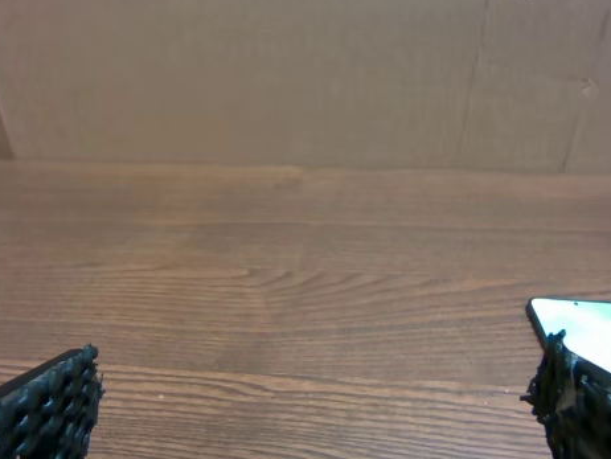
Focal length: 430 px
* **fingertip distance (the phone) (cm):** 32
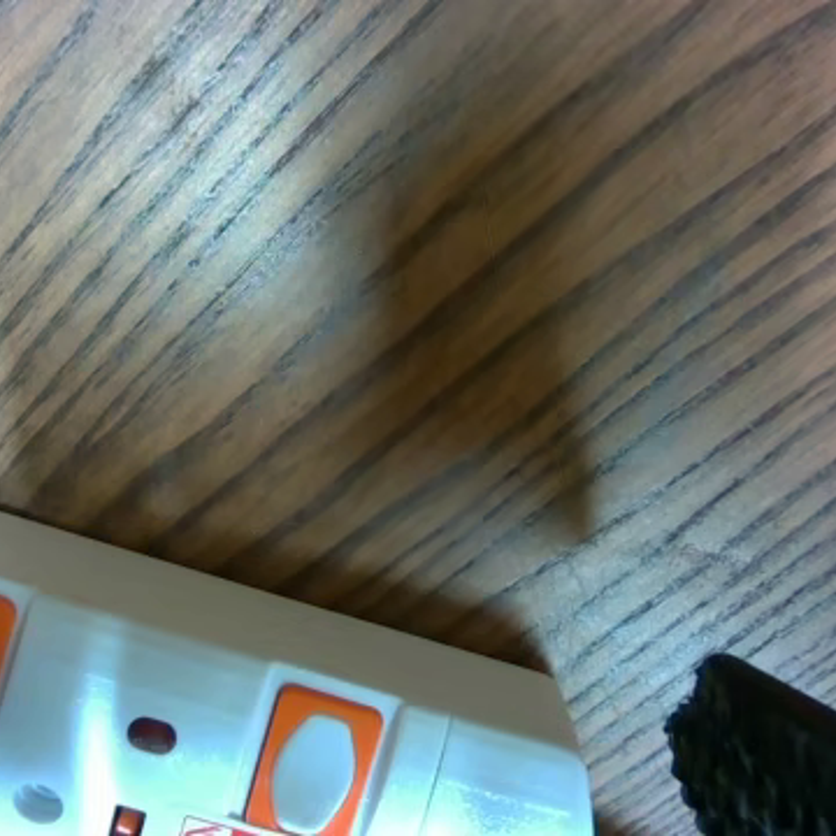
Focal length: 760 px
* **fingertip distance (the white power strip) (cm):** 2
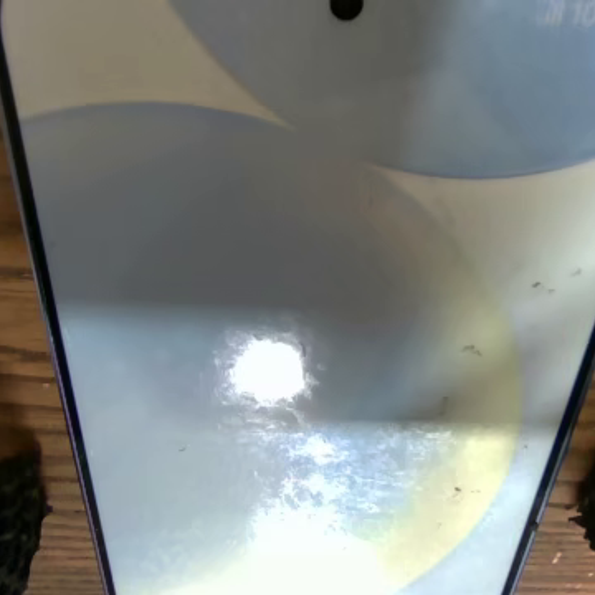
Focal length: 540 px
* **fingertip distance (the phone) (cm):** 6
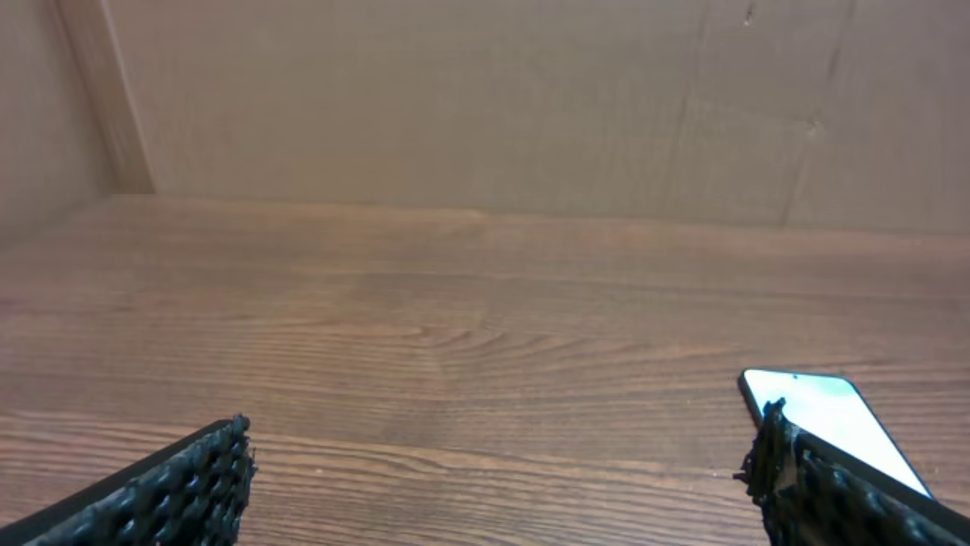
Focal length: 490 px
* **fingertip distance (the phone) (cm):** 32
